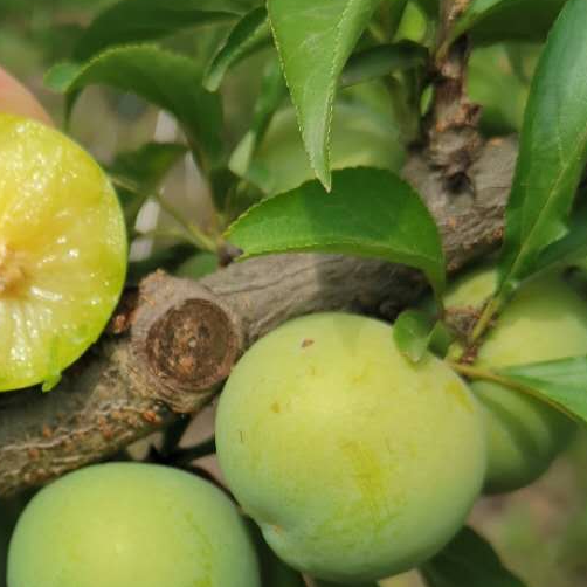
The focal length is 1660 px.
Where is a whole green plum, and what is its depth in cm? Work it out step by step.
Pixel: (351, 449)
Opposite edges: (243, 358), (451, 537)
Apparent size = √((451 - 243)² + (537 - 358)²) = 274 px
Real size ≈ 4.5 cm
Depth = focal length × real size / apparent size = 1660 × 4.5 / 274 = 27.3 cm
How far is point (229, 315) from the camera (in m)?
0.29
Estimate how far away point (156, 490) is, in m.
0.29
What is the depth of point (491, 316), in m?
0.28
